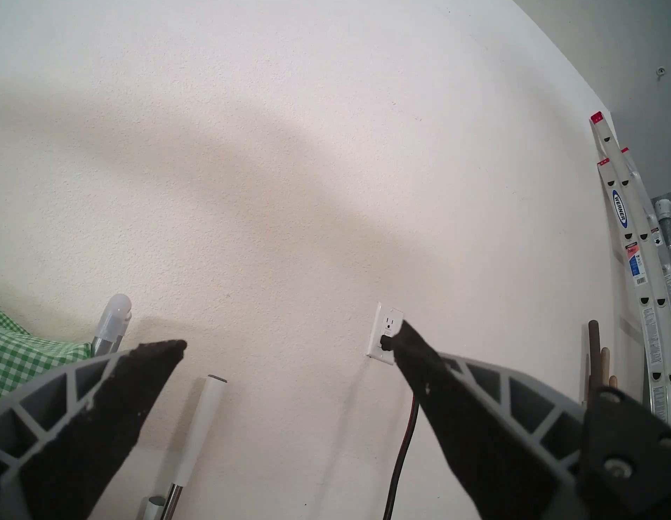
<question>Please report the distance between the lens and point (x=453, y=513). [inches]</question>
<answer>27.2 in.</answer>
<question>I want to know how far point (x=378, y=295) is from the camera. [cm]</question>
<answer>71.5 cm.</answer>
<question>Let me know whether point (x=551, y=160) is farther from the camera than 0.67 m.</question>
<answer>Yes.</answer>
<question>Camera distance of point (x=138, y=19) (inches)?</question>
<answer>22.5 in.</answer>
